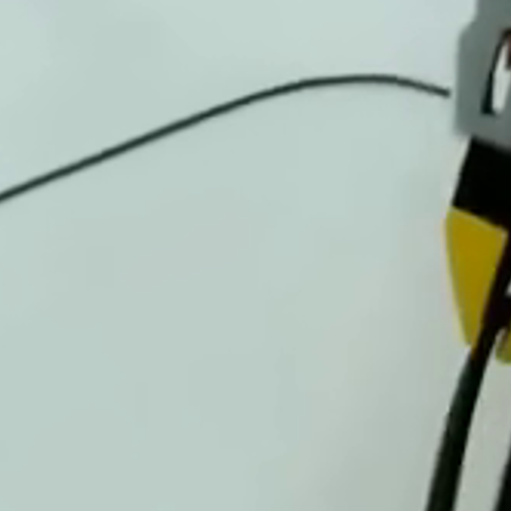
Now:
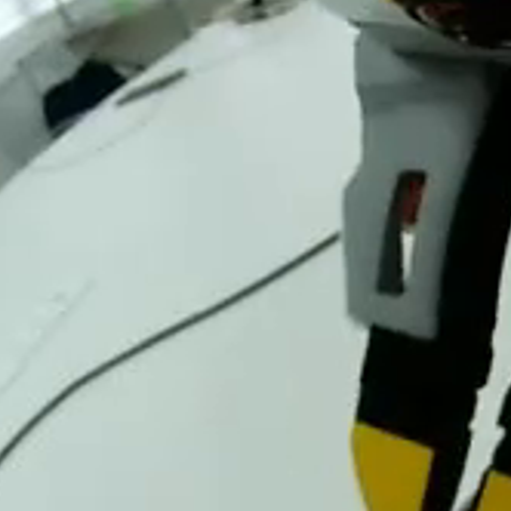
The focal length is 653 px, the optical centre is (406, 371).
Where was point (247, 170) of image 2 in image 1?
[126, 11]
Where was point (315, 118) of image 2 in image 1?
out of view
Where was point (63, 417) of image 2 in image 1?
out of view
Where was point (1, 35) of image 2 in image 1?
out of view
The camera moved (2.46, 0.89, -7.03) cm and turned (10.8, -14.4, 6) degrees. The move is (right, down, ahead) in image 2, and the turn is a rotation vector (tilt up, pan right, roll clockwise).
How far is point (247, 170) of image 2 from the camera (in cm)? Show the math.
Match in image 1: (126, 11)
Lens distortion: too large to triangulate
Depth ≈ 73.7 cm
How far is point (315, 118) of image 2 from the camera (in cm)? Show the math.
Match in image 1: out of view, so can't triangulate
Depth ≈ 79.2 cm
